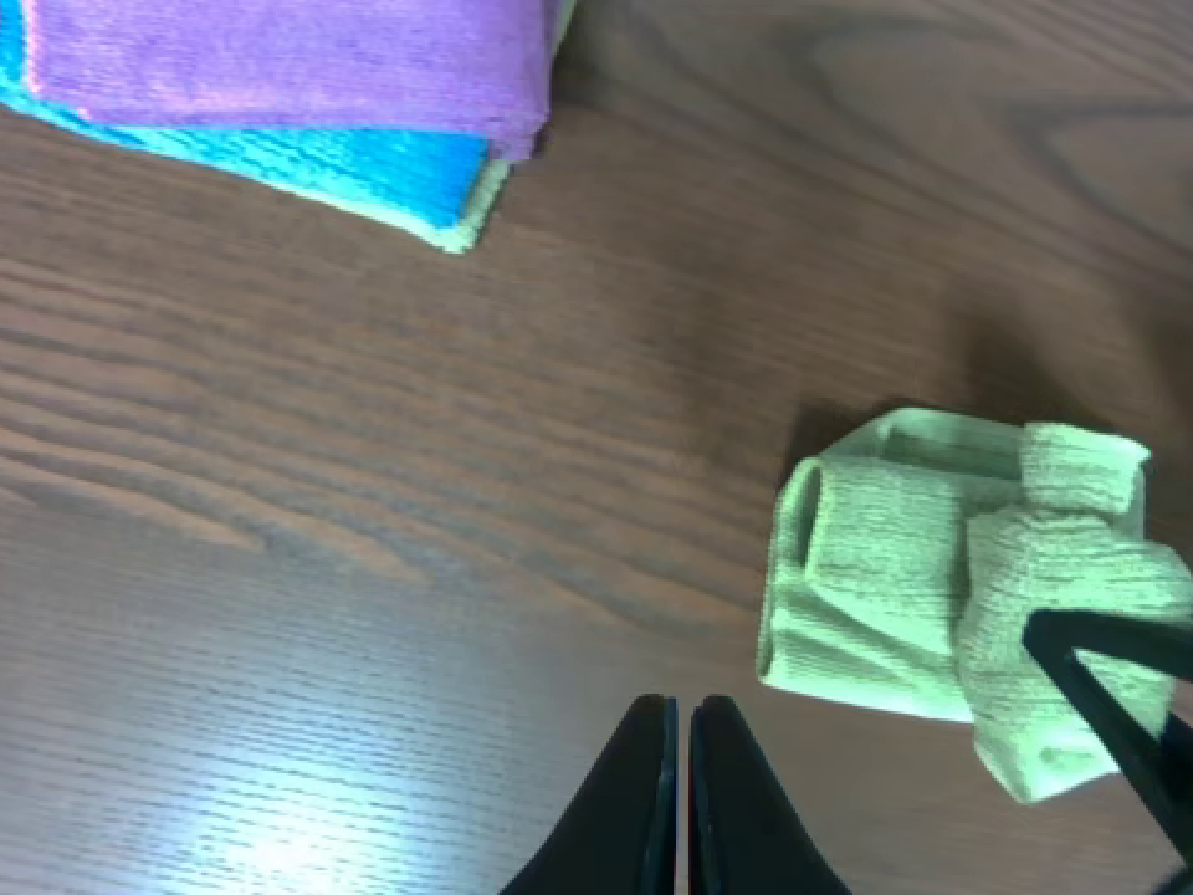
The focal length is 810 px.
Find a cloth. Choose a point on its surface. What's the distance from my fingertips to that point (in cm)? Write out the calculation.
Where the fingertips would meet: at (671, 735), depth ≈ 9.5 cm
Cloth: at (167, 63), depth ≈ 22.4 cm
Ahead = object depth − fingertip depth = 22.4 − 9.5 = 12.9 cm
Right of the fingertips ≈ -14.3 cm
Down from the fingertips ≈ -14.2 cm
Distance = √(ahead² + right² + down²) = √(12.9² + (-14.3)² + (-14.2)²) = 23.9 cm
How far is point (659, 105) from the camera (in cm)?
32.8
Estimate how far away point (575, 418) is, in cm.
30.9
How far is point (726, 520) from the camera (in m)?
0.317
